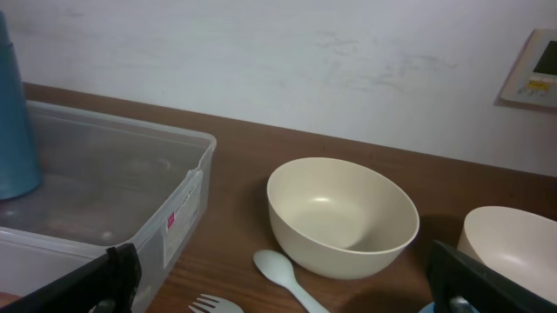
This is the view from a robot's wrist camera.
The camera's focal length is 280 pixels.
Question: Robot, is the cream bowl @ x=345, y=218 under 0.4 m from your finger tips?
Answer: yep

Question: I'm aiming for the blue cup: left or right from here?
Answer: left

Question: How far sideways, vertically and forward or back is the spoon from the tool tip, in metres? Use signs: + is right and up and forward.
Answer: (-0.003, -0.154, 0.147)

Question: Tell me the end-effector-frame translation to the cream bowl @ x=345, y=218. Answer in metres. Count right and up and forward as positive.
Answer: (0.091, -0.163, 0.238)

